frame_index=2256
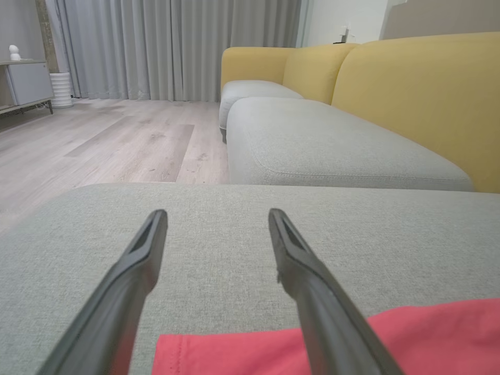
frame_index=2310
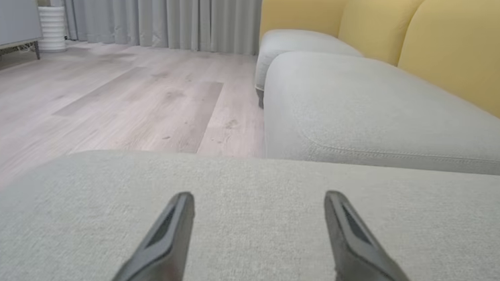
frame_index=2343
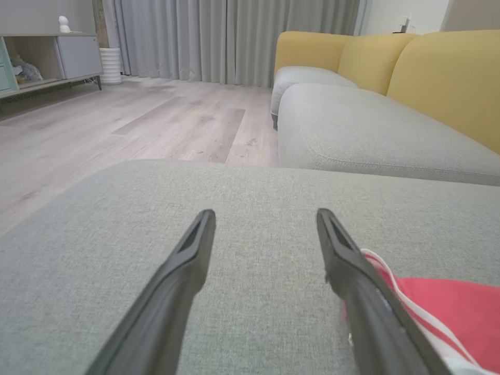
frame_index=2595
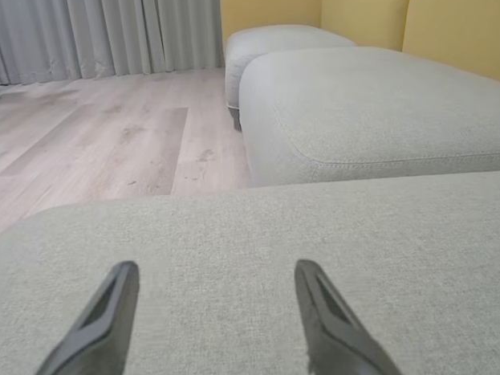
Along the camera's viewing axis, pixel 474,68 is 1146 mm out.
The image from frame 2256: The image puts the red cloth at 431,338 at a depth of 176 mm.
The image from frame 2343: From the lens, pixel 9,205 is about 902 mm away.
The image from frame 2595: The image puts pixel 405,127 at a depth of 650 mm.
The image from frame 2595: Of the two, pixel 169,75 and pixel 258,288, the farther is pixel 169,75.
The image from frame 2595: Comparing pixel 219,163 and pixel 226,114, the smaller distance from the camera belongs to pixel 219,163.
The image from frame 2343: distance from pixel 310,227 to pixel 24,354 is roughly 234 mm
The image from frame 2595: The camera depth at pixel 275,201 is 395 mm.
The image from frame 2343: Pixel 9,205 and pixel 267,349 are 1136 mm apart.
